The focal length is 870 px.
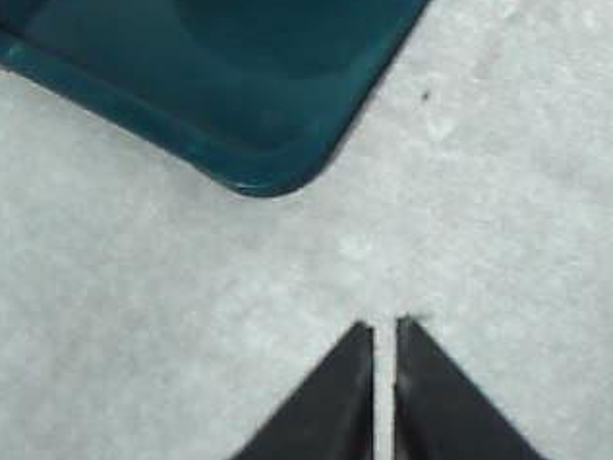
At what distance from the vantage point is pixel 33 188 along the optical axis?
1.051ft

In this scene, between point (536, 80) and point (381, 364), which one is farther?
point (536, 80)

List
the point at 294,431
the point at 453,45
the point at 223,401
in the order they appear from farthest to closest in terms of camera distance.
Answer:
the point at 453,45 > the point at 223,401 > the point at 294,431

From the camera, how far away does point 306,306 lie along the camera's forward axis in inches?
11.27

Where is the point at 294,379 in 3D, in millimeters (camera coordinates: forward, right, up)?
(280, -3, -46)

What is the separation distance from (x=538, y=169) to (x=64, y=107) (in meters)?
0.17

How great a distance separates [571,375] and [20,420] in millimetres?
173

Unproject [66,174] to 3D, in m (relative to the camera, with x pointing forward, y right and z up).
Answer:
(0.319, -0.085, 0.020)

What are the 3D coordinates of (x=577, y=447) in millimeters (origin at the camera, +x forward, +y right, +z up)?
(257, 79, -63)

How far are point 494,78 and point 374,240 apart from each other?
7.1cm

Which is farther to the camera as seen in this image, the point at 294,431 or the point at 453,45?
the point at 453,45

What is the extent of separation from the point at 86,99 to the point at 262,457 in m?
0.25

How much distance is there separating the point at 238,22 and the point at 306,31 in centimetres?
2.6

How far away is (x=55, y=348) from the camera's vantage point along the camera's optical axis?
300 mm

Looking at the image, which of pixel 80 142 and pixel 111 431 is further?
pixel 80 142

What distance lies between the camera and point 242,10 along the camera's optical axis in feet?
1.06

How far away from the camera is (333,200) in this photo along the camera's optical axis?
0.29m

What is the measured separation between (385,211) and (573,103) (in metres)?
0.07

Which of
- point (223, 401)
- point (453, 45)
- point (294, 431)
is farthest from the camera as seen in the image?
point (453, 45)

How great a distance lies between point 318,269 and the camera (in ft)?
0.95

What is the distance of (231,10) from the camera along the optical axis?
0.32 metres

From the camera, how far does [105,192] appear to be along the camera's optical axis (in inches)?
12.36

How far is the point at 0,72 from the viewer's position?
0.34 meters
